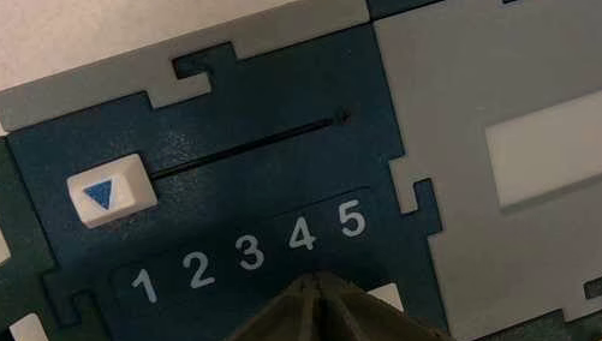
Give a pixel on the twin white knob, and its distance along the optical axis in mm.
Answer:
(111, 192), 120 mm

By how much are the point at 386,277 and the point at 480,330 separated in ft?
0.116

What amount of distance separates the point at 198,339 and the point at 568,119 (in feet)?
0.405

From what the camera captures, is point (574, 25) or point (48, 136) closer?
point (48, 136)

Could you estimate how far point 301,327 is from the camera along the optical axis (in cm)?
10.0

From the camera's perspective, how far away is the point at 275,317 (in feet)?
0.342

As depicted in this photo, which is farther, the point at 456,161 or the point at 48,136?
the point at 456,161

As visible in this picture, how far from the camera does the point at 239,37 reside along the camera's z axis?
13.5cm

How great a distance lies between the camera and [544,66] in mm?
151

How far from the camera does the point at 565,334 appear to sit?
0.533ft

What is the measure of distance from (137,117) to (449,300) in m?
0.103

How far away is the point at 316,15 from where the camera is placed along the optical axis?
0.137 meters

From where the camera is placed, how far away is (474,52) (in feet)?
0.480

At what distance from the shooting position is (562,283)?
0.160 m

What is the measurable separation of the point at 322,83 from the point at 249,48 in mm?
21

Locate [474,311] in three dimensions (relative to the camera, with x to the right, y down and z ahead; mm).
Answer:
(52, 43, 156)

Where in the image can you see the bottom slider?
(389,298)

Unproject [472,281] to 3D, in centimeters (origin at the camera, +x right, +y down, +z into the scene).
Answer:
(5.1, 3.3, 15.5)
